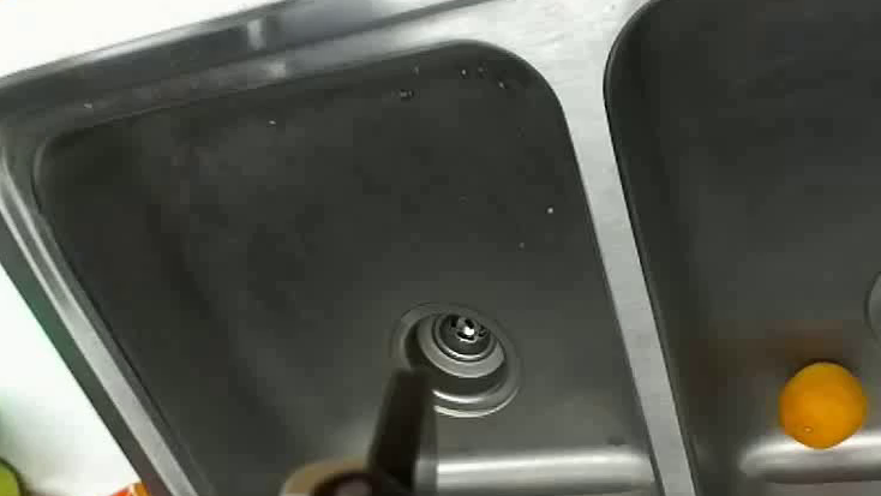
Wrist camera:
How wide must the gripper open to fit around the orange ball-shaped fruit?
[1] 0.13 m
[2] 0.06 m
2
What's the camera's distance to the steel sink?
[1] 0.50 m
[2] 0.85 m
1
